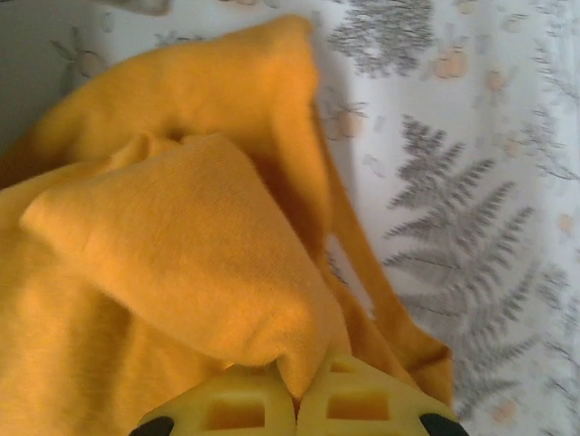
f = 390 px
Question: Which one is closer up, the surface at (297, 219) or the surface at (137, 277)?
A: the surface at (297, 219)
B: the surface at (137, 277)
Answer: B

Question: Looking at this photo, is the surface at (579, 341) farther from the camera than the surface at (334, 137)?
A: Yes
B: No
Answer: A

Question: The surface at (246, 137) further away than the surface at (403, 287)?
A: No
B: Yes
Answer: A

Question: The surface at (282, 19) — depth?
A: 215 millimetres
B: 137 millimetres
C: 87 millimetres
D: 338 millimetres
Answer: B

